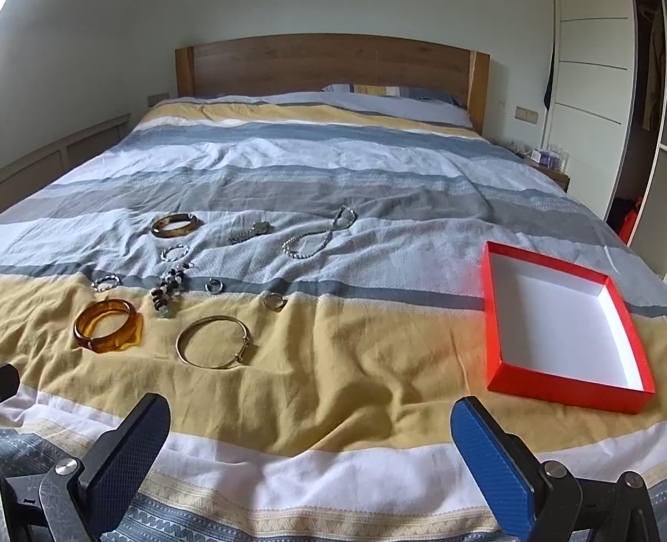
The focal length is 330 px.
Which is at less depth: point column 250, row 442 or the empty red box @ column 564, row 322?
Of point column 250, row 442 and the empty red box @ column 564, row 322, the camera is closer to point column 250, row 442.
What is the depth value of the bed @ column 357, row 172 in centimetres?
In this image, the depth of the bed @ column 357, row 172 is roughly 70.6 cm.
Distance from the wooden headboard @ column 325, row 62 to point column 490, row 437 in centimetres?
The actual distance between point column 490, row 437 and the wooden headboard @ column 325, row 62 is close to 197.0 cm.
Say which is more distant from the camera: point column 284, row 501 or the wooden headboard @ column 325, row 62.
For point column 284, row 501 versus the wooden headboard @ column 325, row 62, the deeper object is the wooden headboard @ column 325, row 62.
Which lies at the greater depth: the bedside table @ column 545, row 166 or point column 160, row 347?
Looking at the bedside table @ column 545, row 166 and point column 160, row 347, the one further back is the bedside table @ column 545, row 166.
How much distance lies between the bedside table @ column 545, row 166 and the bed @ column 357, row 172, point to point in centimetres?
The 3D distance between the bedside table @ column 545, row 166 and the bed @ column 357, row 172 comes to 151.5 cm.
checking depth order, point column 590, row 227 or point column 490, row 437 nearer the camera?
Measured from the camera, the closer of point column 590, row 227 and point column 490, row 437 is point column 490, row 437.
